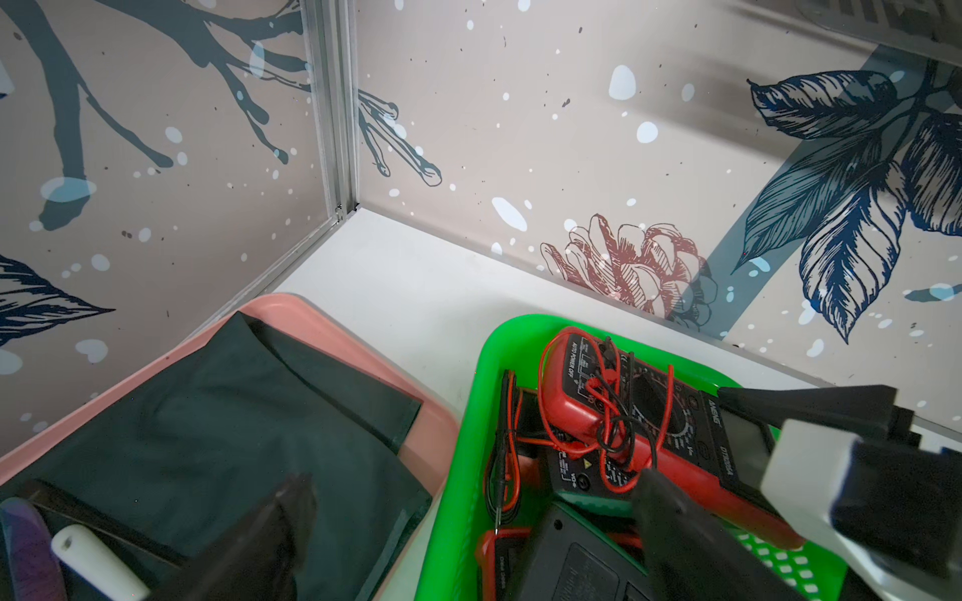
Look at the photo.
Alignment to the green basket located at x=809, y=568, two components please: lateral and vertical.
right: 22.7 centimeters, down: 17.0 centimeters
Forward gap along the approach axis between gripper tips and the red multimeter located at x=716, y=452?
10.0 centimeters
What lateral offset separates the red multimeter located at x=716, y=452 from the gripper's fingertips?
right: 16.8 centimeters
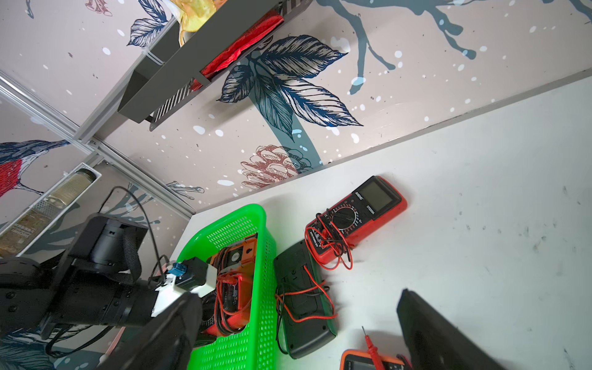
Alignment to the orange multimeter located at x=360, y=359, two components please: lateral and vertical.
right: 7.6 centimeters, down: 20.1 centimeters
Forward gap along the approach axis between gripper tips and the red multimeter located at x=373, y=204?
26.3 centimeters
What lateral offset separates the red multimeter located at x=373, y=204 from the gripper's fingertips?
right: 13.7 centimeters
